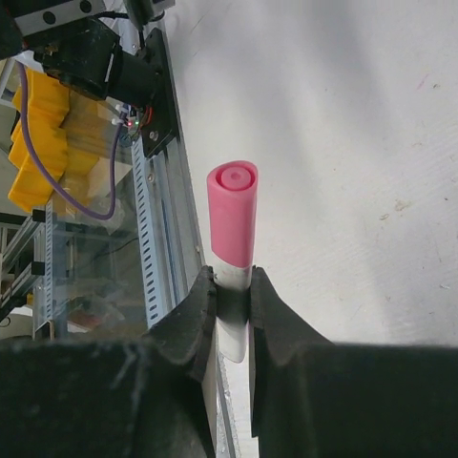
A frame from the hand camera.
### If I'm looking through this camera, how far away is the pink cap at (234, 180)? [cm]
around 8.5cm

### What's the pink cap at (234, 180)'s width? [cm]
around 1.1cm

